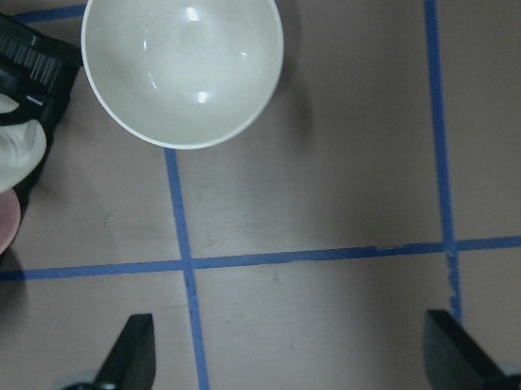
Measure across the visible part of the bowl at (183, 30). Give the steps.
True size ~ 15.0 cm
Edges: (81, 43), (282, 43)
Apparent size = 282 - 81 = 201 px
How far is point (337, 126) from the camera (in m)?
0.390
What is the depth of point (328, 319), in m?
0.411
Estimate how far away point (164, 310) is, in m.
0.423
